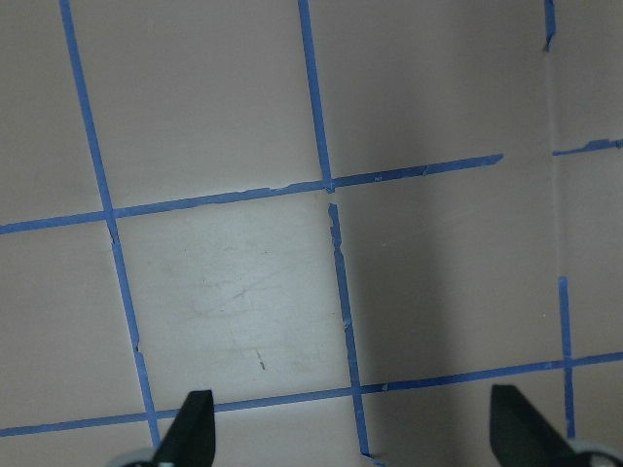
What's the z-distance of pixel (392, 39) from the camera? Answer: Around 458 millimeters.
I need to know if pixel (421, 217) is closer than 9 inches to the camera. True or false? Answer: False.
